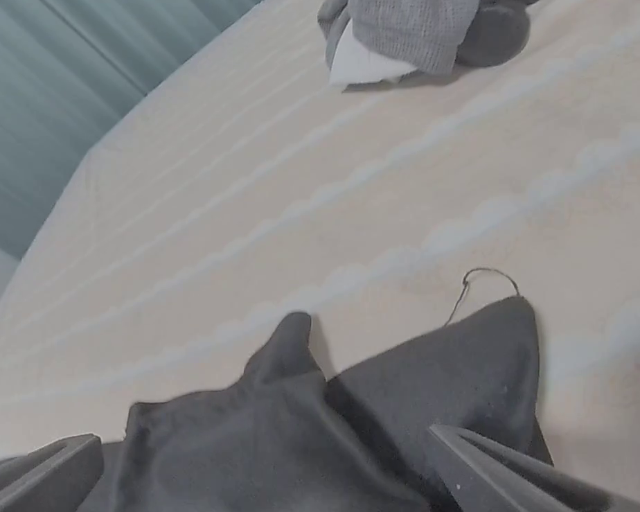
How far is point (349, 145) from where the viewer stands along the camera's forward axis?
266 millimetres

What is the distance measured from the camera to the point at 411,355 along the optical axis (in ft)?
0.456

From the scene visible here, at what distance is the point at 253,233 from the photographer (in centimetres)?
26.9

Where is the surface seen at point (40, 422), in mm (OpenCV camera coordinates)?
(-291, 182, 289)

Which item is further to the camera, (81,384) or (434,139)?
(81,384)

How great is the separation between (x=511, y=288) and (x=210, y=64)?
0.853 metres

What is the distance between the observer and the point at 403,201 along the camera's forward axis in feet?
0.682

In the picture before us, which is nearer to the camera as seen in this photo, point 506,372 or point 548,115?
point 506,372

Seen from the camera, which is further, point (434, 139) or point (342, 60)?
point (342, 60)

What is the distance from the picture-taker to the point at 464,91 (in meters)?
0.231

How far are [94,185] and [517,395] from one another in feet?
3.061

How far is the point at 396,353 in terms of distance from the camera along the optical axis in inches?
5.65

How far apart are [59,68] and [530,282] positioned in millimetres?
1846

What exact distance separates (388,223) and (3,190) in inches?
94.86

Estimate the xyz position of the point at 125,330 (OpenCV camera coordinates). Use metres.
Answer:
(-0.176, 0.069, 0.294)

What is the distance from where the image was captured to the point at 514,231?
0.163m

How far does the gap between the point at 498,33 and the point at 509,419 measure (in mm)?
237

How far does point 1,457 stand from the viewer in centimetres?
29.5

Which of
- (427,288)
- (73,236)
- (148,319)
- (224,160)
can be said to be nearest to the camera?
(427,288)

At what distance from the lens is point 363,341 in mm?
172

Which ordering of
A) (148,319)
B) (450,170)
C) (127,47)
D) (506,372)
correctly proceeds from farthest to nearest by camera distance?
(127,47) > (148,319) > (450,170) > (506,372)

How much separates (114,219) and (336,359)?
18.65 inches

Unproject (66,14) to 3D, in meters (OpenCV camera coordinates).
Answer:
(-0.996, -1.014, 1.065)
